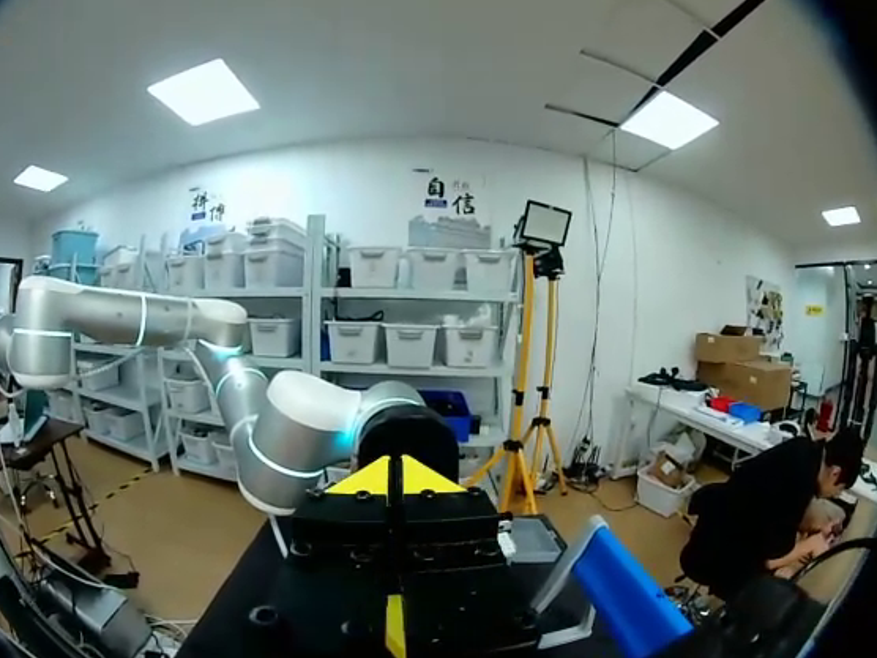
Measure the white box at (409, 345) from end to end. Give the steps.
True span ~ 24.8 cm
Endpoints: (387, 345), (434, 345)
Apparent span = 434 - 387 = 47 px
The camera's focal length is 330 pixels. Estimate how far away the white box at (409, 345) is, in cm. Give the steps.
Depth = focal length * true span / apparent span = 330 * 24.8 / 47 = 174.1 cm
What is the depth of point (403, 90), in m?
1.658
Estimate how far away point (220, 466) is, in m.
2.008
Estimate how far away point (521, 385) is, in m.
1.688
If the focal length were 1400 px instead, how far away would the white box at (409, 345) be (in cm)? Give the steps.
Depth = focal length * true span / apparent span = 1400 * 24.8 / 47 = 738.7 cm
